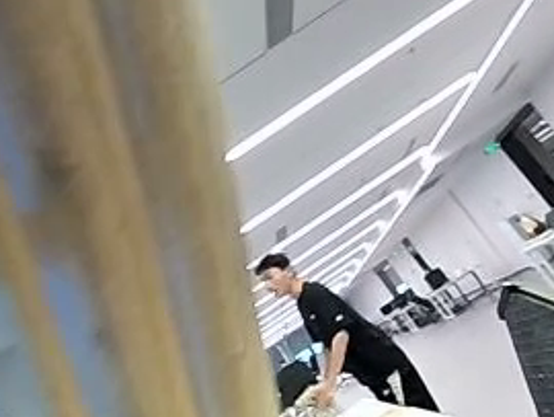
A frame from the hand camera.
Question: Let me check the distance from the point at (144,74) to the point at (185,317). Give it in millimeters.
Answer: Somewhere around 27 millimetres.

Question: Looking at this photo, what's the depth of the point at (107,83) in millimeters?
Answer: Around 66 millimetres.

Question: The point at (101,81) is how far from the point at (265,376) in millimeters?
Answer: roughly 41 millimetres

